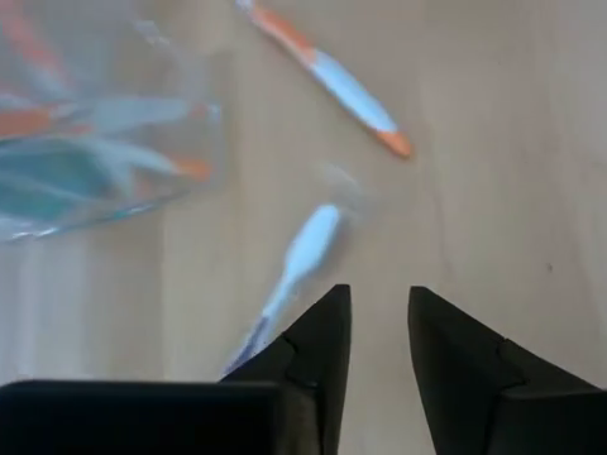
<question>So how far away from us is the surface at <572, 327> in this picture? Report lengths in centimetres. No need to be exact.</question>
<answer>15 centimetres</answer>
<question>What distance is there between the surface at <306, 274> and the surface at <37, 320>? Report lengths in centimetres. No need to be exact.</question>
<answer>16 centimetres</answer>
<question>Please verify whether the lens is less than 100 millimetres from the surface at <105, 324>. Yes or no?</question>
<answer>no</answer>
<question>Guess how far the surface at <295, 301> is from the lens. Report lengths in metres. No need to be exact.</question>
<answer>0.19 metres</answer>
